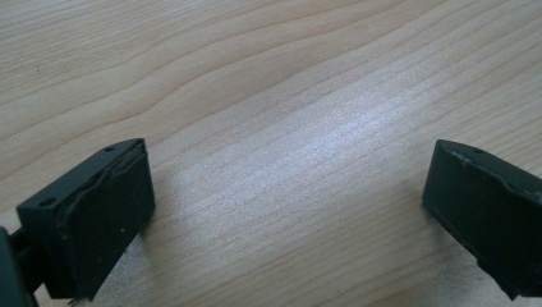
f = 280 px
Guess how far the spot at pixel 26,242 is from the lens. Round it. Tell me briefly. It's 6 centimetres away.
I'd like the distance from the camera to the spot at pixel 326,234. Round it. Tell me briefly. Roughly 10 centimetres from the viewpoint.
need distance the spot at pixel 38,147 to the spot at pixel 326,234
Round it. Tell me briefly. About 11 centimetres.
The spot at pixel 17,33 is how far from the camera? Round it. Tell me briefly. About 12 centimetres from the camera.
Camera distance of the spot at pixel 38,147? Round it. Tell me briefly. It's roughly 11 centimetres from the lens.
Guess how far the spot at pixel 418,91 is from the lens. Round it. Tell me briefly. About 12 centimetres from the camera.
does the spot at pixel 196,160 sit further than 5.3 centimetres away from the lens yes
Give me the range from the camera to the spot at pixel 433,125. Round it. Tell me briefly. Its depth is about 11 centimetres.
